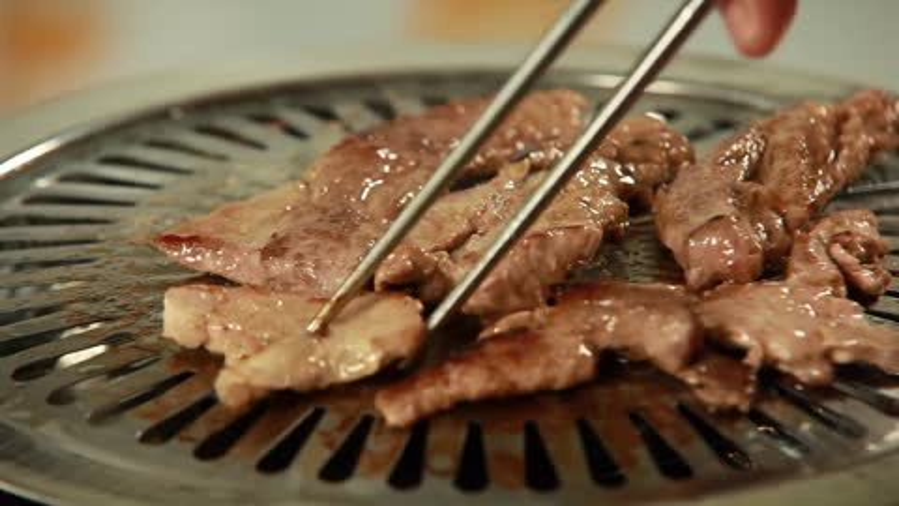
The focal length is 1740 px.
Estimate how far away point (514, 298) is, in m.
0.376
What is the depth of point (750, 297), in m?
0.380
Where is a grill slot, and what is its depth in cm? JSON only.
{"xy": [68, 353], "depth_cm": 38.7}
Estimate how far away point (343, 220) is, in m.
0.419
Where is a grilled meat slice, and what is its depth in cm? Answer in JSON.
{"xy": [360, 195], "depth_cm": 43.4}
